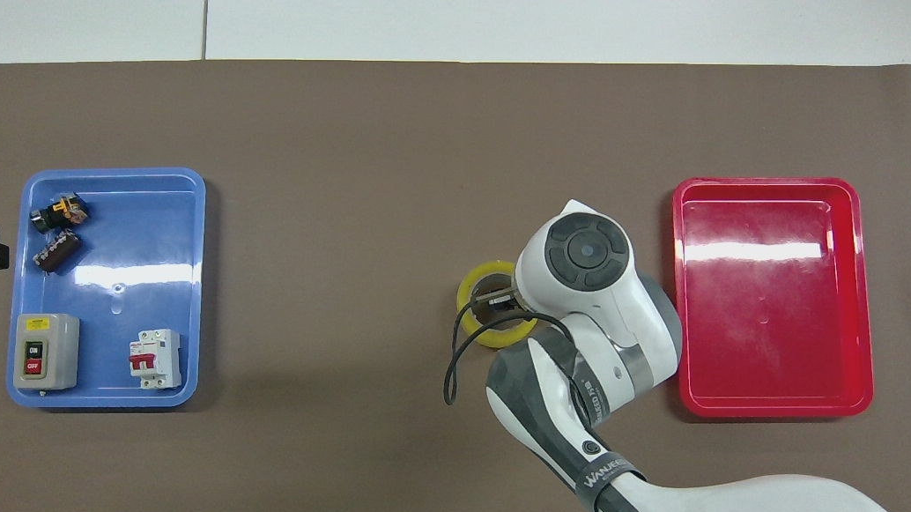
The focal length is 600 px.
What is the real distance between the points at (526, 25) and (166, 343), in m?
0.694
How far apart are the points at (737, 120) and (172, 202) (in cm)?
83.4
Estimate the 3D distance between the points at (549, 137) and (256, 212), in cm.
44.1
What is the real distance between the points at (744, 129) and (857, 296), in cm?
28.4
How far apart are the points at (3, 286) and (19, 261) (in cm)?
5.2
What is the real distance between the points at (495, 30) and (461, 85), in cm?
10.8
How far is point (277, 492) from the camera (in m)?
0.834
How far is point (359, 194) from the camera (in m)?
0.878
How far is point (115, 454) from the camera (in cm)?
83.4
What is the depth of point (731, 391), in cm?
84.3
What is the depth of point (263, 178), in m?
0.882
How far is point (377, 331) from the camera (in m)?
0.852
